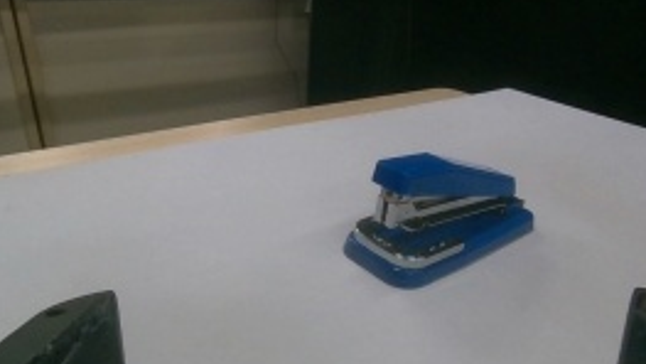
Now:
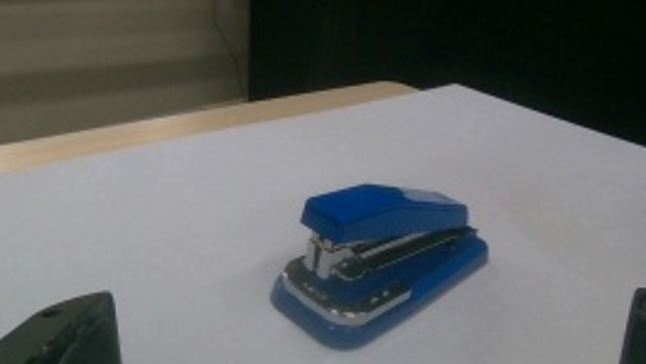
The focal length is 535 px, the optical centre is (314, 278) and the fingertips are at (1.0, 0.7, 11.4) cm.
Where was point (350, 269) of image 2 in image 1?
[412, 223]
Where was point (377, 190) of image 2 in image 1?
[436, 158]
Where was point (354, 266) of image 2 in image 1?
[416, 221]
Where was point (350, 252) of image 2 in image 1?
[412, 207]
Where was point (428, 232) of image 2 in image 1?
[480, 198]
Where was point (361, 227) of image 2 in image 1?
[423, 183]
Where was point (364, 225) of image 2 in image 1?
[426, 182]
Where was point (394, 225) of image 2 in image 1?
[451, 185]
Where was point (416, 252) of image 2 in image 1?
[469, 214]
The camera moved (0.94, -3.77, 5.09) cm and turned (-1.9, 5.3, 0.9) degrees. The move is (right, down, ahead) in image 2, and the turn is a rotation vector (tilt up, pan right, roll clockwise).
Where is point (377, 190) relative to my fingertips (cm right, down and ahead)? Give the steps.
In image 1: (436, 158)
Lens distortion: small
Corrected for the turn = (436, 158) rotated by (1.9, -5.3, -0.9) degrees = (384, 140)
Shift in y = 140 - 190 = -50 px
Pixels from centre = 140 - 278 = -138 px
Depth = (focal length * move down - pixels from centre * move ahead) / shift = (535 * (-3.77) - (-138) * 5.09) / (-50) = (-2016.95 - (-702.42)) / (-50) = -1314.53 / (-50) = 26.3 cm
Right of the camera = (x - centre x) * depth / focal length = (377 - 314) * 26.3 / 535 = 3.1 cm
Down from the camera = (y - centre y) * depth / focal length = (190 - 278) * 26.3 / 535 = -4.3 cm
Offset = (right, down, depth) - fingertips = (3.1, -4.3, 26.3) - (1.0, 0.7, 11.4) = (2.1, -5.0, 14.9) cm
Between the fingers? no
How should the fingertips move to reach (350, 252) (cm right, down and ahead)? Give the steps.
In image 1: (412, 207)
Lens distortion: small
Corrected for the turn = (412, 207) rotated by (1.9, -5.3, -0.9) degrees = (361, 189)
Shift in y = 189 - 252 = -63 px
Pixels from centre = 189 - 278 = -89 px
Depth = (focal length * move down - pixels from centre * move ahead) / shift = (535 * (-3.77) - (-89) * 5.09) / (-63) = (-2016.95 - (-453.01)) / (-63) = -1563.94 / (-63) = 24.8 cm
Right of the camera = (x - centre x) * depth / focal length = (350 - 314) * 24.8 / 535 = 1.7 cm
Down from the camera = (y - centre y) * depth / focal length = (252 - 278) * 24.8 / 535 = -1.2 cm
Offset = (right, down, depth) - fingertips = (1.7, -1.2, 24.8) - (1.0, 0.7, 11.4) = (0.7, -1.9, 13.4) cm
Between the fingers? no
